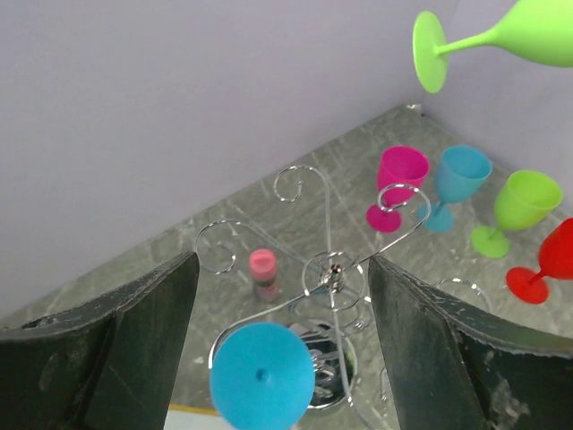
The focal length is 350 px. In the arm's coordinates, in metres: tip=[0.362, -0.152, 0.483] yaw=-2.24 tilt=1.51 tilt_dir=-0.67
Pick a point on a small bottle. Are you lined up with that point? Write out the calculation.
Small bottle: at (261, 260)
Going straight down, the gripper lands at: (289, 353)
Offset right in the image ≈ -0.044 m
Offset up in the image ≈ 0.195 m
Image right, in the arm's axes = (cos(yaw), sin(yaw)) = (cos(-2.24), sin(-2.24)) = (-0.620, -0.784)
Image up, in the arm's axes = (-sin(yaw), cos(yaw)) = (0.784, -0.620)
Move = offset right × image right + offset up × image up = -0.044 × (-0.620, -0.784) + 0.195 × (0.784, -0.620) = (0.180, -0.086) m
Target = tip + move = (0.362, -0.152) + (0.180, -0.086) = (0.542, -0.238) m
Distance to move = √(0.180² + (-0.086)²) = 0.199 m
Lined up (within 0.02 m)? 0.199 ≥ 0.02, so no
